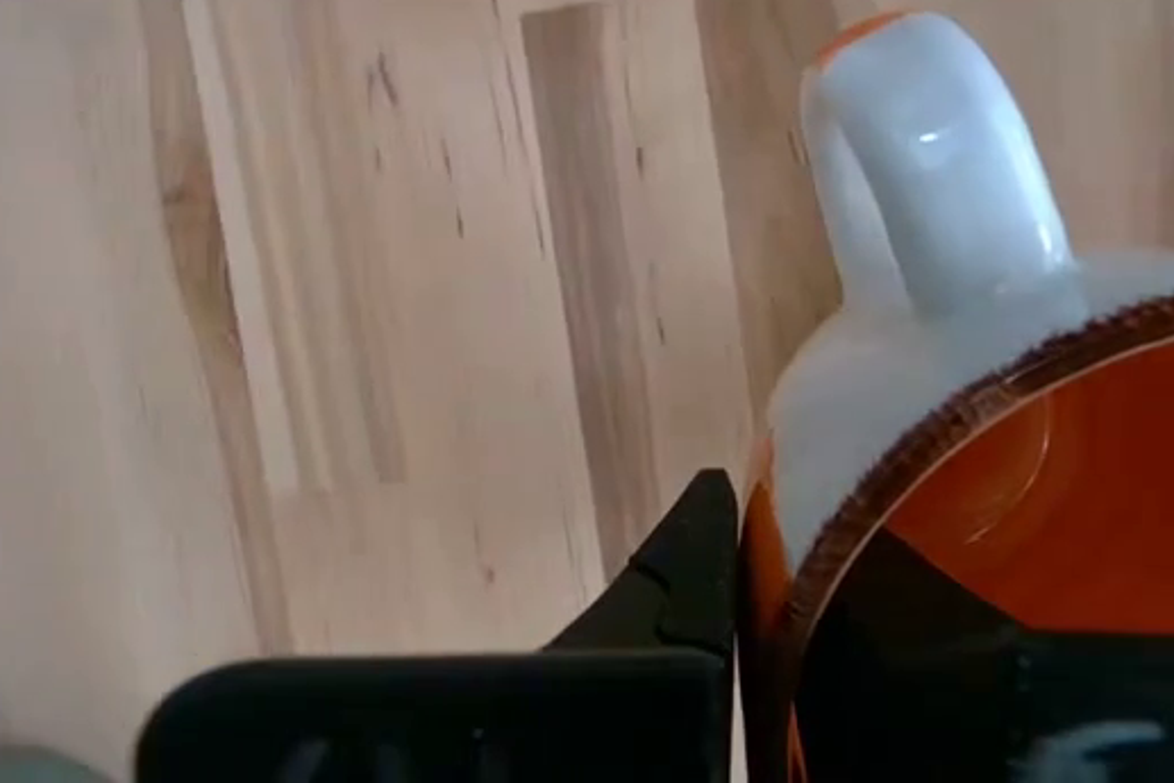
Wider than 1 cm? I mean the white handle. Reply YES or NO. YES
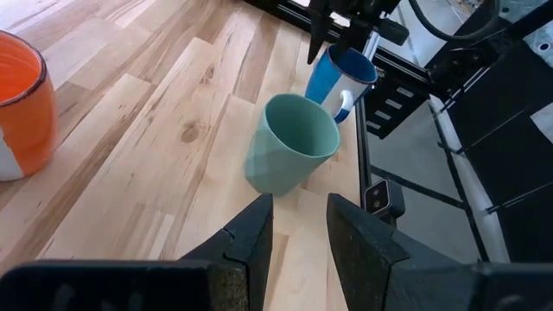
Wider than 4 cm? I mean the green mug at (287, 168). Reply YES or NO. YES
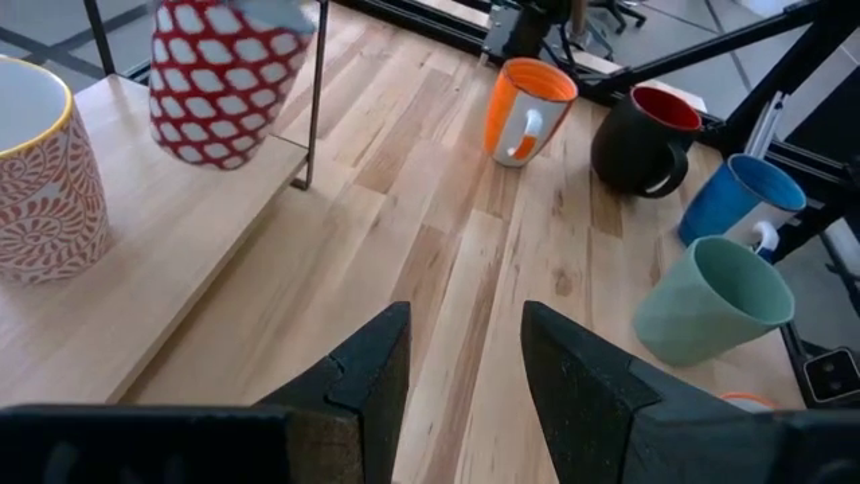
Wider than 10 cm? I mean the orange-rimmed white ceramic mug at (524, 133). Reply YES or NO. NO
